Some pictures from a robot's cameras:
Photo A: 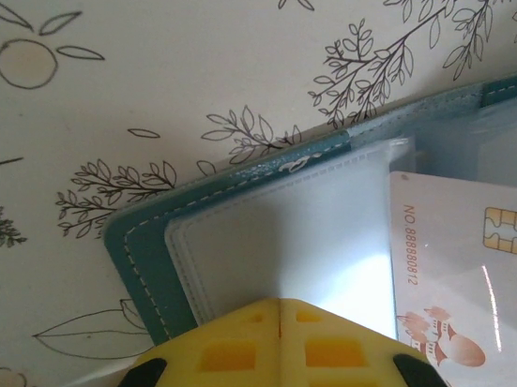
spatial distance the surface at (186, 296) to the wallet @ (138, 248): 0.017 m
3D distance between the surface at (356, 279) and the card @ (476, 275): 0.030 m
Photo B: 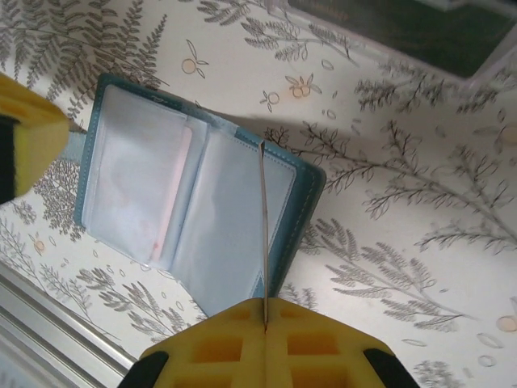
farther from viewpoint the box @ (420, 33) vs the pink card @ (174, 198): the pink card
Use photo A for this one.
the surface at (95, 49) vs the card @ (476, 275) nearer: the surface at (95, 49)
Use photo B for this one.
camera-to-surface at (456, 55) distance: 0.125 m
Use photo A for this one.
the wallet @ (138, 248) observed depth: 0.076 m
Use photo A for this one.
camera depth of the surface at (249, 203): 0.081 m
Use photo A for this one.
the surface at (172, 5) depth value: 0.064 m
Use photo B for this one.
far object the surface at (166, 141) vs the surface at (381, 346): the surface at (166, 141)
